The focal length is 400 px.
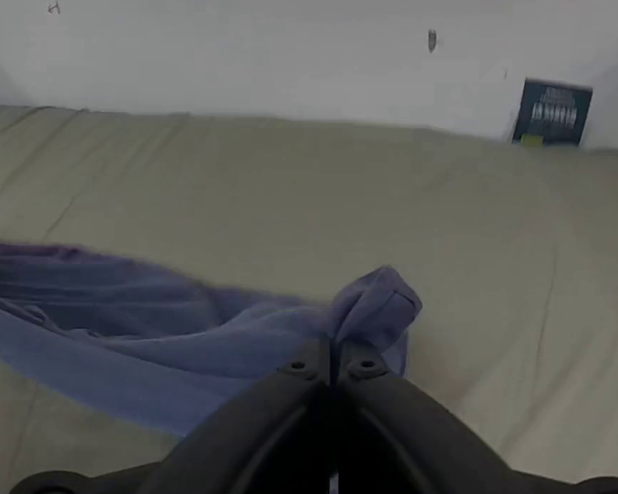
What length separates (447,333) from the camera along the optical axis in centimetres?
42.5

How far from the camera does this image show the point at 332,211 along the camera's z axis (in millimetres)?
590

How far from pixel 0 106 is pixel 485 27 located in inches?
53.87

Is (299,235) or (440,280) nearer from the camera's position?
(440,280)

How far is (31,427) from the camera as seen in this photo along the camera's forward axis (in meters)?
0.338

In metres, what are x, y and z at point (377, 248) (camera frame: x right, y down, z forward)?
(0.090, 0.003, 0.529)

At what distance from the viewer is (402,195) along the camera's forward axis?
616 mm

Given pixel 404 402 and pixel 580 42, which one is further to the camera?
pixel 580 42

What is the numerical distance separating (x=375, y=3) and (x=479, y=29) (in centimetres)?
22.6

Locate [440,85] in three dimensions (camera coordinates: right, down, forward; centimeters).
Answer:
(28.5, -34.4, 79.0)

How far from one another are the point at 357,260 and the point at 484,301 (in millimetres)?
167

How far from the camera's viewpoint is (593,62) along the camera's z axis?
2.190 feet

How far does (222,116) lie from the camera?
2.803 ft

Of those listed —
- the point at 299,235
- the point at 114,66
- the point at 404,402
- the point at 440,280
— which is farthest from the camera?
the point at 114,66

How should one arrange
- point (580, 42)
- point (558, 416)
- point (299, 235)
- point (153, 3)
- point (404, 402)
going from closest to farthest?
point (404, 402)
point (558, 416)
point (299, 235)
point (580, 42)
point (153, 3)

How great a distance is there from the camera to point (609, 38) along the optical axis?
0.622 metres

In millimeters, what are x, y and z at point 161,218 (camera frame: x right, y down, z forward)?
(-223, -38, 586)

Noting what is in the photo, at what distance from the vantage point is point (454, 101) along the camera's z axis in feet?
2.652

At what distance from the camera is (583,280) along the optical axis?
45.2 cm

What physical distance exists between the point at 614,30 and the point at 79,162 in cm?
115.6

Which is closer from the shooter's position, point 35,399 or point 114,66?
point 35,399

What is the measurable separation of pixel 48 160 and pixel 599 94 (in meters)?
1.220

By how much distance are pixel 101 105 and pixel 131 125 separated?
269 mm
